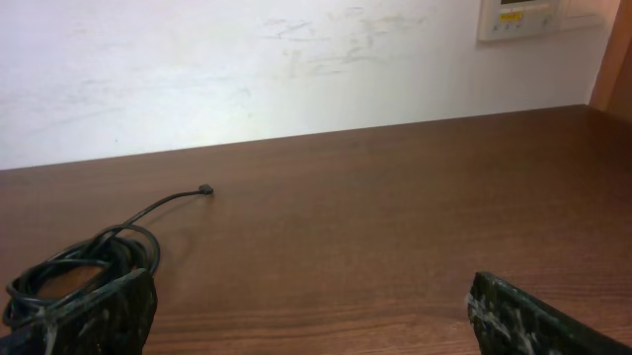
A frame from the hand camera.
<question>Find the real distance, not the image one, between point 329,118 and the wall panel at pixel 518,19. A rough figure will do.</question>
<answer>roughly 36 centimetres</answer>
